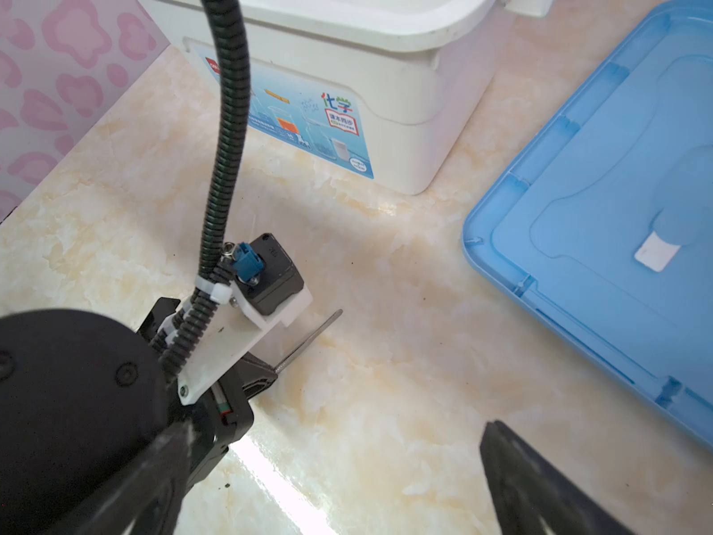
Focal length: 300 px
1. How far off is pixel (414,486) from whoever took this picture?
approximately 22.4 cm
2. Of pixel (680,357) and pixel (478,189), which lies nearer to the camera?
pixel (680,357)
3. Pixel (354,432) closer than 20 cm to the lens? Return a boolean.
false
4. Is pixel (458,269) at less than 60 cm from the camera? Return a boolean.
true
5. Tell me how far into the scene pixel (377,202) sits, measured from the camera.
approximately 30.9 cm
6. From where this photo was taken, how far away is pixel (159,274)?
approximately 32.5 cm
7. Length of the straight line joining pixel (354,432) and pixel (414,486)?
approximately 5.4 cm
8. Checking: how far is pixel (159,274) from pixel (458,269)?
approximately 31.8 cm
